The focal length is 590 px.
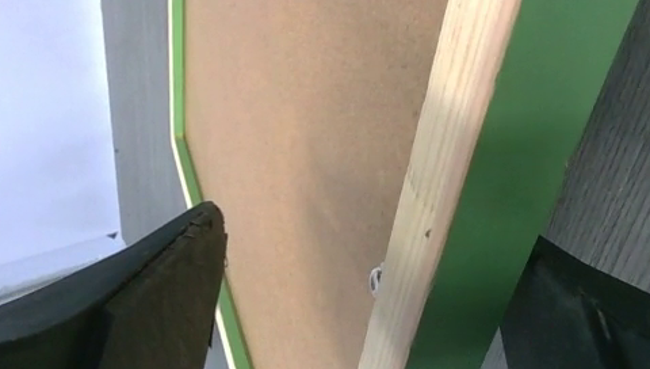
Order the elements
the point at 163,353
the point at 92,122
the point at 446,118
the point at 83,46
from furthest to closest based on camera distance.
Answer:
the point at 92,122 > the point at 83,46 > the point at 163,353 > the point at 446,118

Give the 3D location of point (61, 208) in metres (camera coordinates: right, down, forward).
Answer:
(-0.303, 0.026, 0.701)

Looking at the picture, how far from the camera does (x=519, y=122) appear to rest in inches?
3.29

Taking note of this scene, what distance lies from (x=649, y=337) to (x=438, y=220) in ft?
0.115

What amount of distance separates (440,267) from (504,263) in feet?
0.044

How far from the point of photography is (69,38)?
23.62 inches

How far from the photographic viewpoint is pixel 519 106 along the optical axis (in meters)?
0.082

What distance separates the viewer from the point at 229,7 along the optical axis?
0.884ft

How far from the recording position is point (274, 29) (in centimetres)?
21.4

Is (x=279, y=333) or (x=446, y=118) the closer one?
(x=446, y=118)

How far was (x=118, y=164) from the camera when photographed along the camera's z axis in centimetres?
67.2

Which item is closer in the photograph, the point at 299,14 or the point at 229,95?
the point at 299,14

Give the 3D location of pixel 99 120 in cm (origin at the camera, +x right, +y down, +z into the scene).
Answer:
(-24.9, -7.2, 66.5)

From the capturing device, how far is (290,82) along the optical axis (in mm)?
202

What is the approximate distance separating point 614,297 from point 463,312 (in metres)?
0.027

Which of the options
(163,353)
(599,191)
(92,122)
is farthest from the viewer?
(92,122)

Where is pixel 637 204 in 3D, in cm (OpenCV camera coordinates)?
(9.7, 0.6, 17.5)

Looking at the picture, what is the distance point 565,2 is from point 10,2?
0.595 metres

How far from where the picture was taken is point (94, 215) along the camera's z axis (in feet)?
2.395

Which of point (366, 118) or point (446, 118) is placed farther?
point (366, 118)

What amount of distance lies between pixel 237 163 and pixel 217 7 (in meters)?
0.079

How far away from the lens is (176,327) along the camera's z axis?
0.120 meters
